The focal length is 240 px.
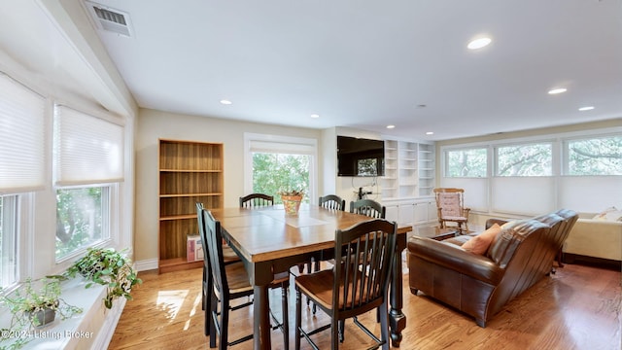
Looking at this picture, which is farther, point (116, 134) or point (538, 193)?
point (538, 193)

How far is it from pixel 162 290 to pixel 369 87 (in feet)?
10.7

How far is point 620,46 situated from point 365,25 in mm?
1897

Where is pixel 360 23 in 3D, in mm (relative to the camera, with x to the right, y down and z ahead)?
(308, -949, 1510)

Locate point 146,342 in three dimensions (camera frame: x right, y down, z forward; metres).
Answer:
(-1.29, 1.31, 1.88)

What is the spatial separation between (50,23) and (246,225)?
5.08 feet

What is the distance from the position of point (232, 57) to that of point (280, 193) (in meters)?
1.42

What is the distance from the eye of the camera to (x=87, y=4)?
1333 mm

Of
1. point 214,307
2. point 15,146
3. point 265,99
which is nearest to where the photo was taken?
point 15,146

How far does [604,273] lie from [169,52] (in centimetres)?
562

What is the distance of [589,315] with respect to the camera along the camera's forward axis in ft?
7.29

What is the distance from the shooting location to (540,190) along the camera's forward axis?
4.92 m

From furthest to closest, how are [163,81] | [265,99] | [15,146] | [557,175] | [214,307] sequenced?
[557,175]
[265,99]
[163,81]
[214,307]
[15,146]

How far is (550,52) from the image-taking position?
1834 mm

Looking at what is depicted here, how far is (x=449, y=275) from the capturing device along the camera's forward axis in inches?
89.8

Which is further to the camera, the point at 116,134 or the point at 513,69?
the point at 116,134

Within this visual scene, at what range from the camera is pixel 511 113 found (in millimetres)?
3635

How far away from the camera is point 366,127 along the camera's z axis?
4871 mm

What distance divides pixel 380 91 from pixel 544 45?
1353mm

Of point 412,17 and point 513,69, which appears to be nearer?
point 412,17

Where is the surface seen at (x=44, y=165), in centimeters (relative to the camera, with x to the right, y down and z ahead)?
(-173, -6, 156)

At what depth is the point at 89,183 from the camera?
6.70ft

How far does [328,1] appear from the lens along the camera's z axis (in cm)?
131
